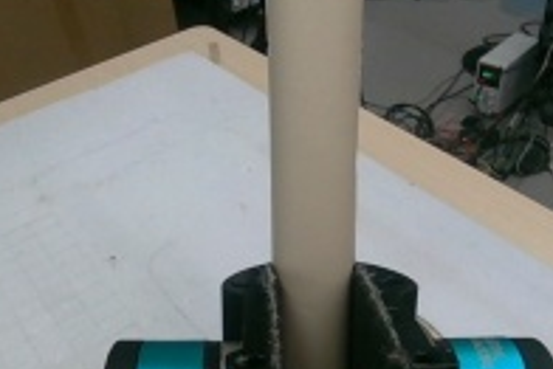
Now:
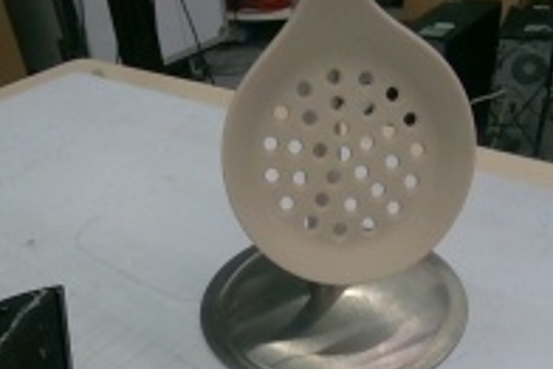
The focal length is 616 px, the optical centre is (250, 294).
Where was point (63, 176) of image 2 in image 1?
[154, 185]
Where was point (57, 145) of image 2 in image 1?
[157, 146]
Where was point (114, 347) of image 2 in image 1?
out of view
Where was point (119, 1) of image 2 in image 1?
out of view
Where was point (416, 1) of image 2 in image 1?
out of view
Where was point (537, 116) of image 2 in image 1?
out of view
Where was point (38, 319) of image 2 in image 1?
on the gripper
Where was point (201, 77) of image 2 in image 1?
out of view
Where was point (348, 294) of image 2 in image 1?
out of view
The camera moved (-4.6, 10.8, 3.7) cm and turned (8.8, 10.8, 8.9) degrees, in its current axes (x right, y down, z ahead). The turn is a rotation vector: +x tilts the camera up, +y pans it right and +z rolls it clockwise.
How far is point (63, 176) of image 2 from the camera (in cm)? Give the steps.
Match in image 1: (154, 185)
Lens distortion: small
With the camera's turn undone = (154, 185) rotated by (-8.8, -10.8, -8.9) degrees = (23, 304)
Shift in y = 304 - 176 = 128 px
Pixels from centre = 304 - 294 = 10 px
Depth = (focal length * move down - pixels from centre * move ahead) / shift = (616 * 10.8 - 10 * 3.7) / 128 = (6652.8 - 37) / 128 = 6615.8 / 128 = 51.7 cm
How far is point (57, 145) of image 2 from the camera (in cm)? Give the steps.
Match in image 1: (157, 146)
Lens distortion: small
With the camera's turn undone = (157, 146) rotated by (-8.8, -10.8, -8.9) degrees = (22, 264)
Shift in y = 264 - 145 = 119 px
Pixels from centre = 264 - 294 = -30 px
Depth = (focal length * move down - pixels from centre * move ahead) / shift = (616 * 10.8 - (-30) * 3.7) / 119 = (6652.8 - (-111)) / 119 = 6763.8 / 119 = 56.8 cm
